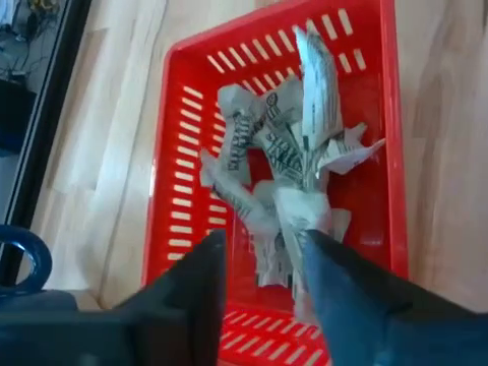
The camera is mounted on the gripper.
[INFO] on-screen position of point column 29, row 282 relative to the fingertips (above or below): below
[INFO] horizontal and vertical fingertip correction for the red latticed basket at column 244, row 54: 6 millimeters to the left, 61 millimeters up
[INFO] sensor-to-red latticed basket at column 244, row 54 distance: 167 millimeters
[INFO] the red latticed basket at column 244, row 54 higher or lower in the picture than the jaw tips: higher
